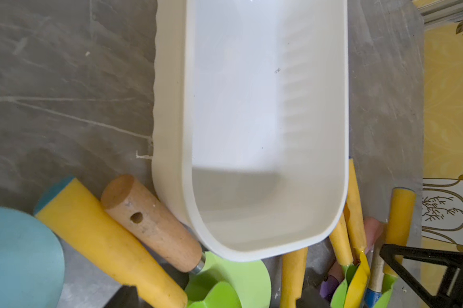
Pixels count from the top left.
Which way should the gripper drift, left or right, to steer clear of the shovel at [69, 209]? right
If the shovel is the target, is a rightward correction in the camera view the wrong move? yes
